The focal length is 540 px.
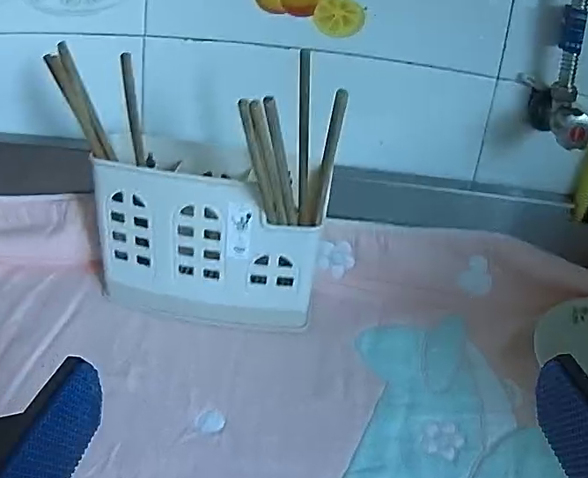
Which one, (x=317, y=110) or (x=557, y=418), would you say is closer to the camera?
(x=557, y=418)

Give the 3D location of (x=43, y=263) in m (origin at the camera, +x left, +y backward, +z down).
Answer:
(0.253, -0.506, 0.027)

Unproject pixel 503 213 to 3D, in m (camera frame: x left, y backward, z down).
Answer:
(-0.206, -0.508, -0.024)

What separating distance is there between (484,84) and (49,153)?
1.403ft

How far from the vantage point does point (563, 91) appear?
431mm

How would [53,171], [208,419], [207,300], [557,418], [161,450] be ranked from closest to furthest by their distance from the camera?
[557,418]
[161,450]
[208,419]
[207,300]
[53,171]

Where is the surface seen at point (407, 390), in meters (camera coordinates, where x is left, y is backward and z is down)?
(-0.092, -0.430, 0.126)

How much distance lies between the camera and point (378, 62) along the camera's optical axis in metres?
0.467

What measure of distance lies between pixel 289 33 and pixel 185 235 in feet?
0.651

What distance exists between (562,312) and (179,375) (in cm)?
36.5

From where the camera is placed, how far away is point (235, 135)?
1.667 feet

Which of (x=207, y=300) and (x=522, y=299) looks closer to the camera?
(x=207, y=300)

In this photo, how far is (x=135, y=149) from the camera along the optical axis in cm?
46.3

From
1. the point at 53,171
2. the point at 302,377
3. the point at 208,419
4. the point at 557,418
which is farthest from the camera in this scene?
the point at 53,171

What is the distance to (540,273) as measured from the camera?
20.03 inches

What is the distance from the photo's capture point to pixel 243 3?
44.3cm

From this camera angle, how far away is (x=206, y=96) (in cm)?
49.0

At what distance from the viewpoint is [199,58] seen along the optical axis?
0.471 metres

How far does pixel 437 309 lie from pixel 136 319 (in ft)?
0.943

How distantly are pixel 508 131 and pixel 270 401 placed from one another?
334mm

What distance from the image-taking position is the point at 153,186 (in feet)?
1.356

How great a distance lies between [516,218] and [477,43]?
17.8 centimetres
